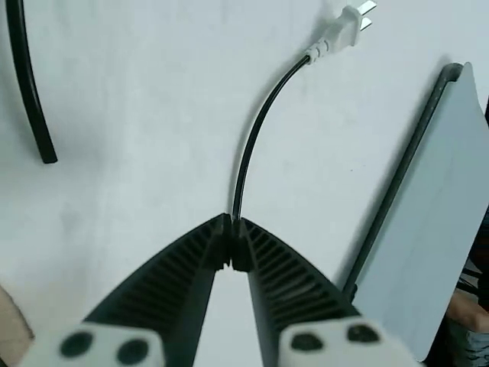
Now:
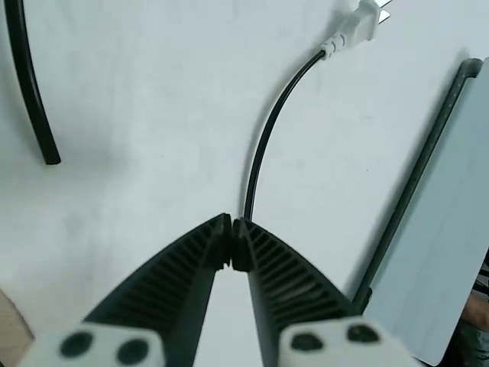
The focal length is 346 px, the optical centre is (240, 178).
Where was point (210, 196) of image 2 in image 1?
[200, 195]
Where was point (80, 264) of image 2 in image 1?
[75, 259]
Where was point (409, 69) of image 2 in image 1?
[392, 73]
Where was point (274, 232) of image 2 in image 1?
hidden
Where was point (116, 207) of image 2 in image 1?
[110, 205]
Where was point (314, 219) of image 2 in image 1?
[301, 217]
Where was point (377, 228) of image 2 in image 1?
[363, 226]
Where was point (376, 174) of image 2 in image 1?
[360, 174]
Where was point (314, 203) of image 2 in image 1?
[301, 202]
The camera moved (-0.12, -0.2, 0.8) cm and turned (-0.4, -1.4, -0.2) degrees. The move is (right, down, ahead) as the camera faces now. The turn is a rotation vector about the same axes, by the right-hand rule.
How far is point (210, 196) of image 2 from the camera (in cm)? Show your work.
Match in image 1: (200, 195)
Lens distortion: small
Without the rotation = (200, 195) rotated by (0.4, 1.4, 0.2) degrees = (209, 192)
Parallax in y = 192 - 196 = -4 px, too small to triangulate
Depth ≈ 18.5 cm
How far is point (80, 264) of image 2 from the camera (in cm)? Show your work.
Match in image 1: (75, 259)
Lens distortion: small
Without the rotation = (75, 259) rotated by (0.4, 1.4, 0.2) degrees = (85, 255)
Parallax in y = 255 - 264 = -9 px, too small to triangulate
Depth ≈ 15.3 cm
